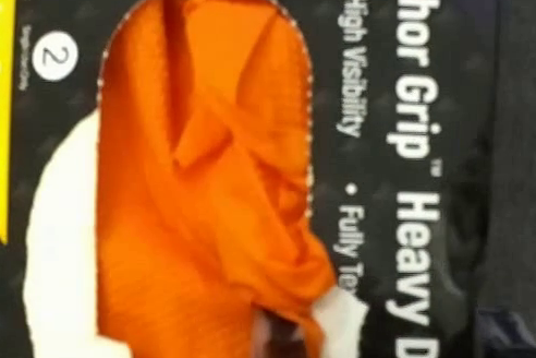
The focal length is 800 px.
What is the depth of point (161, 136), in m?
0.182
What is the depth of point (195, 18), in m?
0.182
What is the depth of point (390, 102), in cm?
17.9
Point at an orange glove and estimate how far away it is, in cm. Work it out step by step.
Location: (209, 249)
Opposite edges: (97, 195), (307, 195)
Apparent size = 307 - 97 = 210 px
True size ~ 4.8 cm
Distance = focal length * true size / apparent size = 800 * 4.8 / 210 = 18.3 cm
